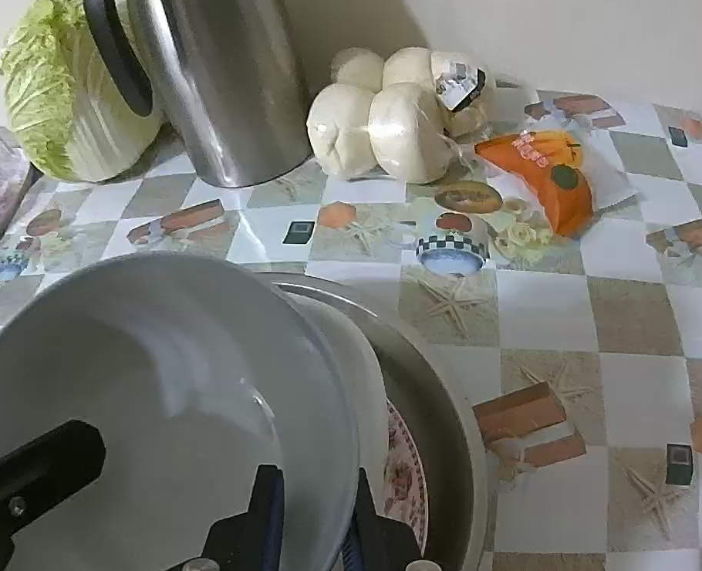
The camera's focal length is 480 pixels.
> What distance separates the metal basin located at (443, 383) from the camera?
I'd say 21.8 cm.
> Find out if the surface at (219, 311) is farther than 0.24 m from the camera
no
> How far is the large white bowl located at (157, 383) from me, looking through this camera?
Roughly 14.0 cm.
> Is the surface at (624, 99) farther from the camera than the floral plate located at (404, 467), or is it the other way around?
The surface at (624, 99) is further away.
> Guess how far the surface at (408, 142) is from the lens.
The surface at (408, 142) sits about 33.5 cm away.
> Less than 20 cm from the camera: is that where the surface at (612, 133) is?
no
